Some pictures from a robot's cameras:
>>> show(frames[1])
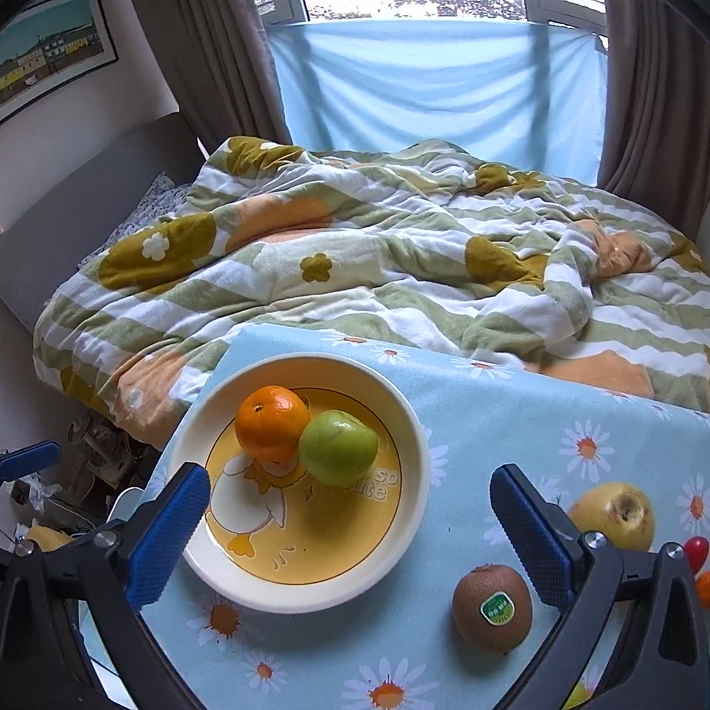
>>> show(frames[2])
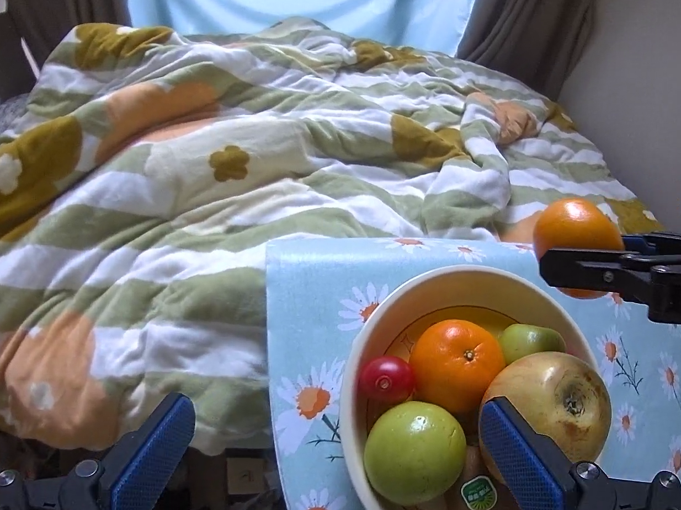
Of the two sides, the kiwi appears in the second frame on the right.
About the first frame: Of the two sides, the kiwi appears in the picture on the right.
